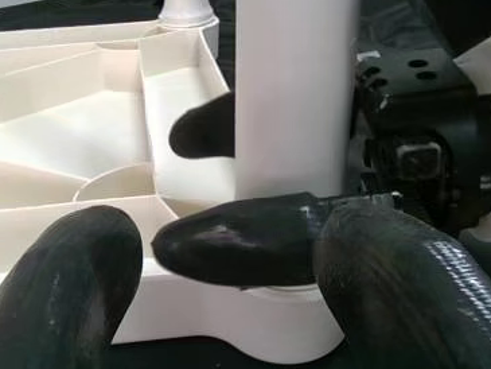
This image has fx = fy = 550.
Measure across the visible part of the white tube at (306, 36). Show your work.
True size ≈ 2.8 cm
Opposite edges: (238, 35), (354, 37)
Size in the image = √((354 - 238)² + (37 - 35)²) = 116 px
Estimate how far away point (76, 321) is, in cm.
6.7
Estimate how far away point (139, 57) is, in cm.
32.0
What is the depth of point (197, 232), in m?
0.137
